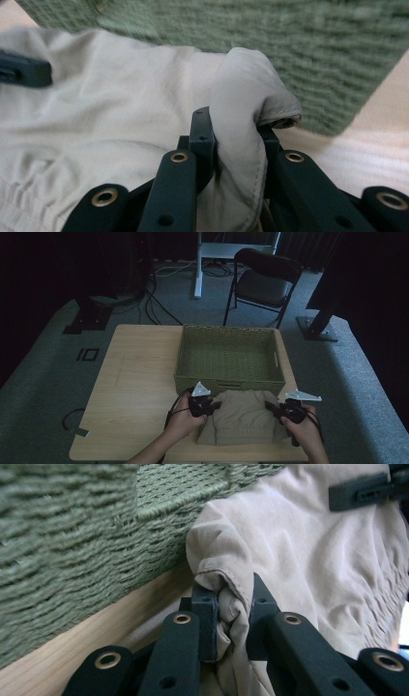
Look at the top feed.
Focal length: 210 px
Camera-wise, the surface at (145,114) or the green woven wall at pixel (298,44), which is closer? The nearer one is the green woven wall at pixel (298,44).
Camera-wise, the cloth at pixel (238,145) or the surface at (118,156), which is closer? The nearer one is the cloth at pixel (238,145).
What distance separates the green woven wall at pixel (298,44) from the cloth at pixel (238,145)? Just about 73 millimeters.
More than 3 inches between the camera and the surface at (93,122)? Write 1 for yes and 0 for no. 1
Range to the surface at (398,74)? Around 184 millimeters.
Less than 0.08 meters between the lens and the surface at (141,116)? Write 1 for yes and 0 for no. 0
